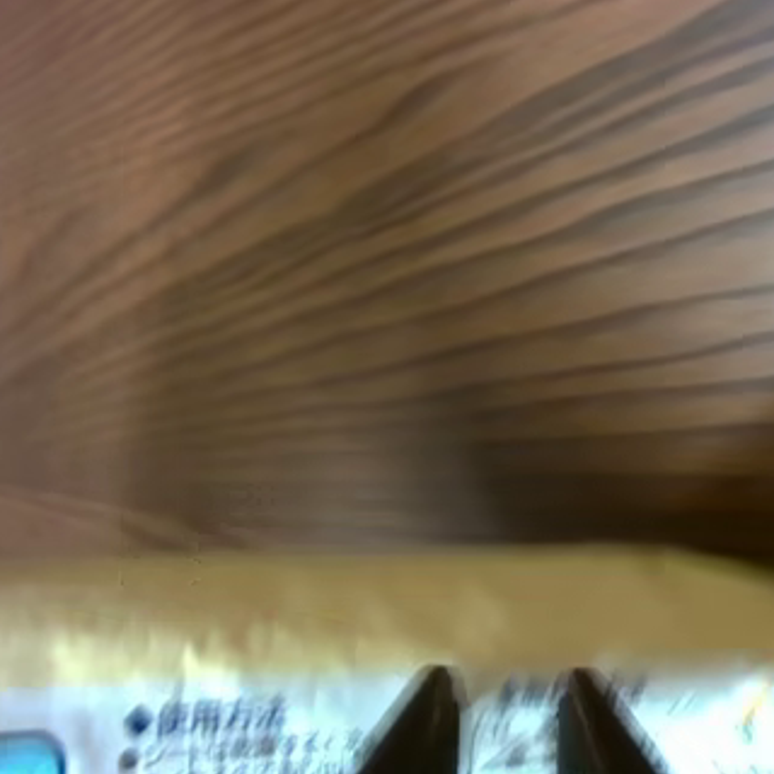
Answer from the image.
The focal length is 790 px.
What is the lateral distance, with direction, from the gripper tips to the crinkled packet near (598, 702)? 1 cm to the right
